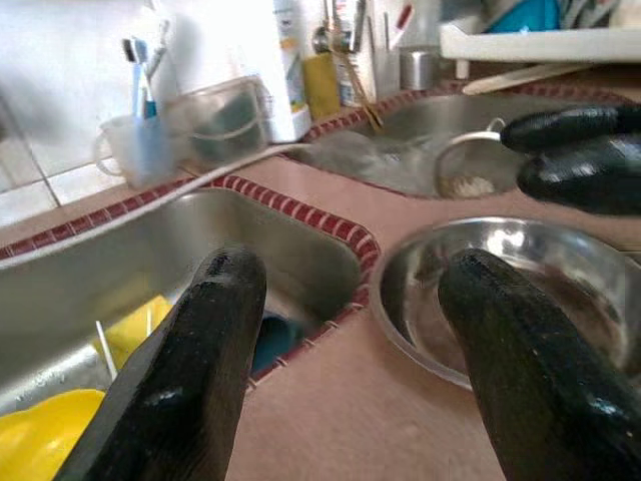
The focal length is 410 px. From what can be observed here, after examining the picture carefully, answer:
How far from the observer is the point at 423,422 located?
0.604 ft

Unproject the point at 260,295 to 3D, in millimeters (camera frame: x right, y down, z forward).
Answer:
(-15, 14, 100)

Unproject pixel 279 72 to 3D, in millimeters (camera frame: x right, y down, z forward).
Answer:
(-57, -213, 527)

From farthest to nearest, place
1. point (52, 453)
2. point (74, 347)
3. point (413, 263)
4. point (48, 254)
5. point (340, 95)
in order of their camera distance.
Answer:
1. point (340, 95)
2. point (74, 347)
3. point (48, 254)
4. point (52, 453)
5. point (413, 263)

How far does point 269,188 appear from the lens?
17.54 inches

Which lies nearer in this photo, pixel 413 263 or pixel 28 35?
pixel 413 263

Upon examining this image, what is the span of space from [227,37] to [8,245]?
377 mm

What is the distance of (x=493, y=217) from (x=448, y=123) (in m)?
0.542

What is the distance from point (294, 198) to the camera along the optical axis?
41.4cm

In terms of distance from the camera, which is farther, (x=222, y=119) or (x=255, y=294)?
(x=222, y=119)

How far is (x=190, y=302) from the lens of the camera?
7.1 cm

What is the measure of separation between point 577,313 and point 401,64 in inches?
24.82

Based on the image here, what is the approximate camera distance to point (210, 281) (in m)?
0.080

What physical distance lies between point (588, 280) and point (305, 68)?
521mm

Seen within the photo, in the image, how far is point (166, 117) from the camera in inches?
18.96

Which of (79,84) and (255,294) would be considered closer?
(255,294)

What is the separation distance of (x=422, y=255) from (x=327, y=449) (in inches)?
5.26

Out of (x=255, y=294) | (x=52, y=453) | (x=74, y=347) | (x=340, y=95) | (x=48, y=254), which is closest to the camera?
(x=255, y=294)

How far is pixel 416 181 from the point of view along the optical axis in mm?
664

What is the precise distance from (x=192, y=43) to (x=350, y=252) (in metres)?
0.388

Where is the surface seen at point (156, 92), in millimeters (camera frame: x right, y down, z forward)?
(-218, -188, 529)

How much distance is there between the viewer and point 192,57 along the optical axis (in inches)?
21.50

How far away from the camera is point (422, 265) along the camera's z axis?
0.261m
